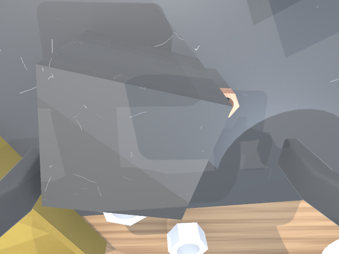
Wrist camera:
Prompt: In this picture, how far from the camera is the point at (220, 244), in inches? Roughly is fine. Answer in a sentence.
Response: In this image, the depth of the point at (220, 244) is roughly 7 inches.

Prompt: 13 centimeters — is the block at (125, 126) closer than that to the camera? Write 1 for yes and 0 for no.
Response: 1

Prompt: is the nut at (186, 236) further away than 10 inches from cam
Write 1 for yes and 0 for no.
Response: 0

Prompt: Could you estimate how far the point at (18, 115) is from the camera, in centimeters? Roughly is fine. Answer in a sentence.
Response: From the viewpoint of this photo, the point at (18, 115) is 11 centimeters away.

